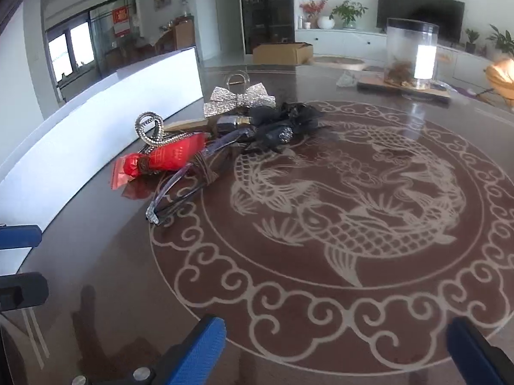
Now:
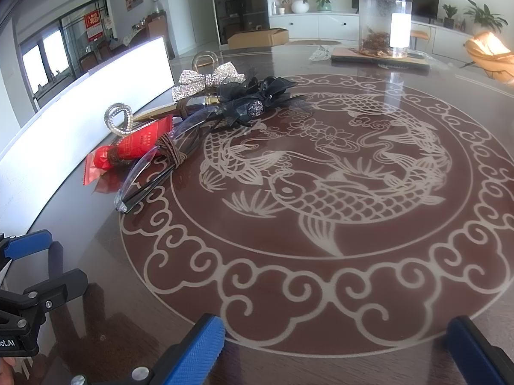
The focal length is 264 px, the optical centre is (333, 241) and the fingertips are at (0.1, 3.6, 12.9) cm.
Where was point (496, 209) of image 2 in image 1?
[502, 249]
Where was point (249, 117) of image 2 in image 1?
[278, 142]
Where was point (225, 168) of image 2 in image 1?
[256, 192]
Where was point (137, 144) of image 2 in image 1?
[169, 157]
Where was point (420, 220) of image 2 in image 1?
[433, 258]
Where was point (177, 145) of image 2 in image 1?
[208, 163]
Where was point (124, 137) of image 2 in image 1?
[154, 147]
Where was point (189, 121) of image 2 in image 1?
[222, 142]
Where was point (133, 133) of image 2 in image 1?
[164, 145]
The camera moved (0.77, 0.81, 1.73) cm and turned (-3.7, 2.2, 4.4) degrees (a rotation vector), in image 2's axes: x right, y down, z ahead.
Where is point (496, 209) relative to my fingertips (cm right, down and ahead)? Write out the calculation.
Match in image 1: (502, 249)
Lens distortion: too large to triangulate
Depth ≈ 16.3 cm
Right of the camera ≈ 11.7 cm
Down from the camera ≈ -2.3 cm
From the fingertips = (right, down, depth) - fingertips = (11.7, -2.3, 16.3) - (0.1, 3.6, 12.9) = (11.6, -5.9, 3.4) cm
Between the fingers? no
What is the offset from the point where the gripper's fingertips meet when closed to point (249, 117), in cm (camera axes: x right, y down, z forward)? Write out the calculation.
Match in image 1: (278, 142)
Lens distortion: too large to triangulate
Depth ≈ 21.9 cm
Right of the camera ≈ -7.9 cm
Down from the camera ≈ -11.7 cm
From the fingertips = (right, down, depth) - fingertips = (-7.9, -11.7, 21.9) - (0.1, 3.6, 12.9) = (-8.0, -15.3, 9.0) cm
Between the fingers? no
